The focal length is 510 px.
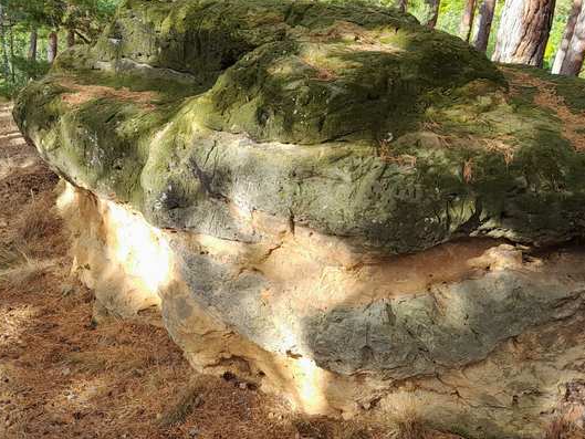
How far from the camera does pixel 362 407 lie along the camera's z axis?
4078mm

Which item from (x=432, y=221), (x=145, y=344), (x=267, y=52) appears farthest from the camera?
(x=145, y=344)

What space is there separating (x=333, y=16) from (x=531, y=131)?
224cm

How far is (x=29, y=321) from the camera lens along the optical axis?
581 cm

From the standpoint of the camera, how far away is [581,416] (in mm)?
3756

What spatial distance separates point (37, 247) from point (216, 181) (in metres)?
4.37

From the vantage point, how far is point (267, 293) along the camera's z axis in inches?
164

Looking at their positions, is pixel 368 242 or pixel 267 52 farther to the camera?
pixel 267 52

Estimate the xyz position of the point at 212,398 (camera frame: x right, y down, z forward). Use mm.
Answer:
(-705, 1585, 4482)

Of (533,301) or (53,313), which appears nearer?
(533,301)

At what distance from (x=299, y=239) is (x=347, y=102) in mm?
1088

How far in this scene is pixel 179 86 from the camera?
578 centimetres

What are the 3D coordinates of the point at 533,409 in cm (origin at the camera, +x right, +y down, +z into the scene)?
(178, 141, 375)

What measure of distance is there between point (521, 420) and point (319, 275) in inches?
72.6

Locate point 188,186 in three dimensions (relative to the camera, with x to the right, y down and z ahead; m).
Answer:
(-0.87, -0.28, 4.27)

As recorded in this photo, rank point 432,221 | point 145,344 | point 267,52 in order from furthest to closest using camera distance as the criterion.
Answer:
1. point 145,344
2. point 267,52
3. point 432,221

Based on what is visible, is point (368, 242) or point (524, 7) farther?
point (524, 7)

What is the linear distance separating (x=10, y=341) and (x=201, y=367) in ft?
7.55

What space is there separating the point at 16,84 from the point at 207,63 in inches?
262

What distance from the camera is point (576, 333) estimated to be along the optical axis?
370cm

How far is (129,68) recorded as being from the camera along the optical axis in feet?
21.0

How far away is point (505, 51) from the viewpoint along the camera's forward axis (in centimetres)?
644

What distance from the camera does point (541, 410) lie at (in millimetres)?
3749
